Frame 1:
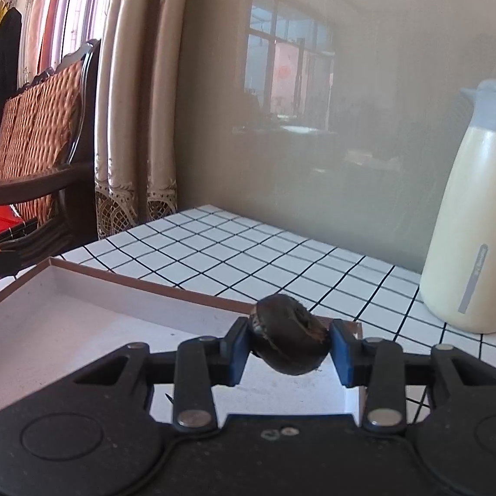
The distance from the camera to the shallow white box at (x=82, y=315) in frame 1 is 28 centimeters.
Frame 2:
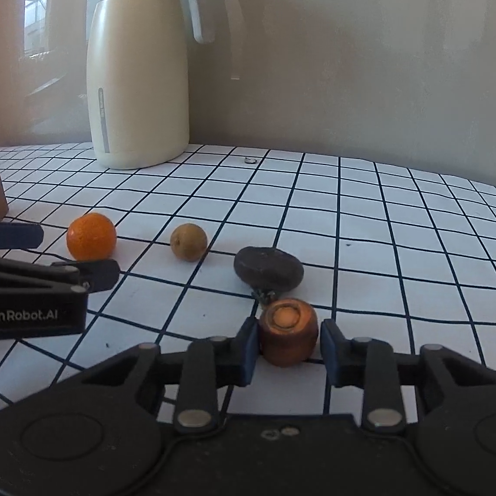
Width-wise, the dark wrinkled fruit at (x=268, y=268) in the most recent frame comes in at 3 centimeters.
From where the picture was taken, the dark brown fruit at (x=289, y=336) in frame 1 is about 13 centimeters away.
